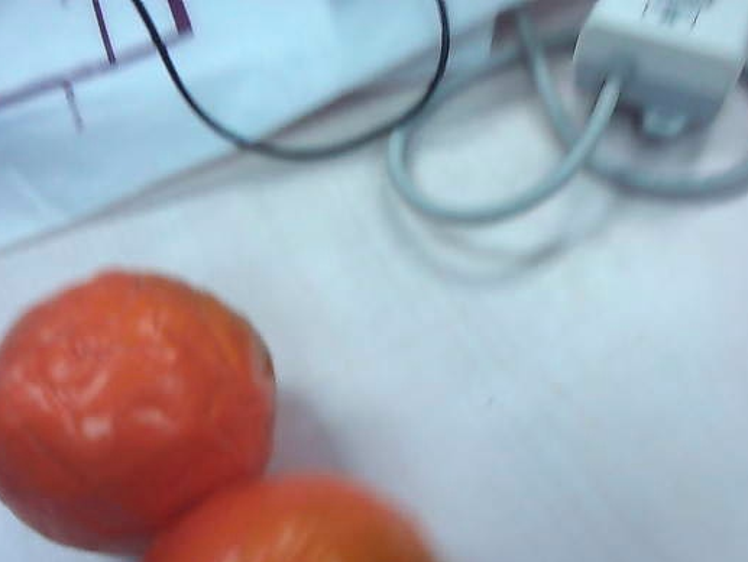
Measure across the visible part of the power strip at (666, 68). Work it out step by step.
Actual span ≈ 5.7 cm
Edges: (576, 68), (742, 68)
Span in the image = 742 − 576 = 166 px
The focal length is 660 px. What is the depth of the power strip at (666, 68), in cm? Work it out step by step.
Depth = focal length × actual span / span in the image = 660 × 5.7 / 166 = 22.7 cm
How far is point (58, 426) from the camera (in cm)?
14.7
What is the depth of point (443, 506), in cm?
20.2
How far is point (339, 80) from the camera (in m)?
0.255
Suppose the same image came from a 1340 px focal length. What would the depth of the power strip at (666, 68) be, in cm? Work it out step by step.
Depth = focal length × actual span / span in the image = 1340 × 5.7 / 166 = 46.0 cm
